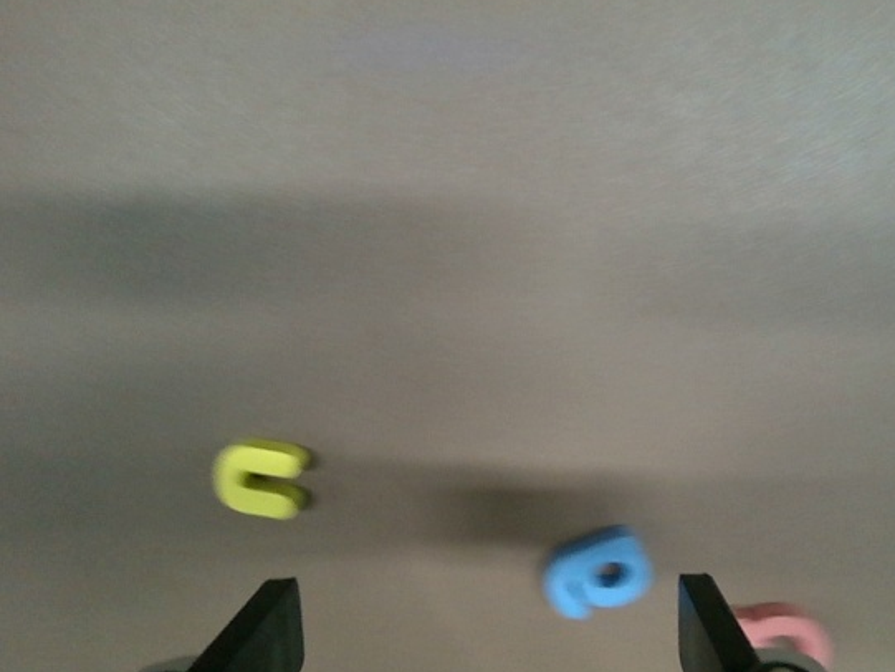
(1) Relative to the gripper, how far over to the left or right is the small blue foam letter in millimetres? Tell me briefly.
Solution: About 34 mm to the right, I think.
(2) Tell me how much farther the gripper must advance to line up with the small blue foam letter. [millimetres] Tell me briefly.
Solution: The small blue foam letter is 49 mm ahead.
